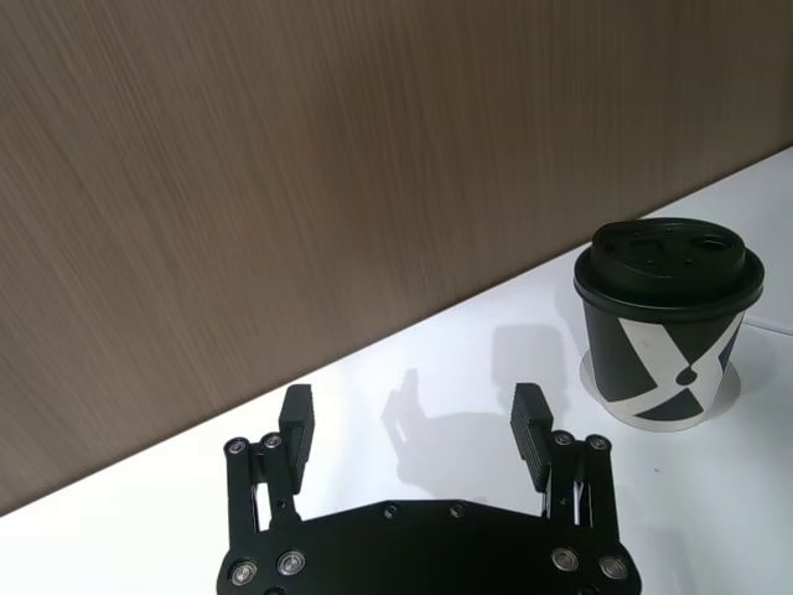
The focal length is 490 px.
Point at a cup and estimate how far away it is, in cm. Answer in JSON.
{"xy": [668, 322], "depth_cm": 22.6}
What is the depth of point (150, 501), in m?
0.280
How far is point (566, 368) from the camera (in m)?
0.341
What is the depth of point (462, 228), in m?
0.426
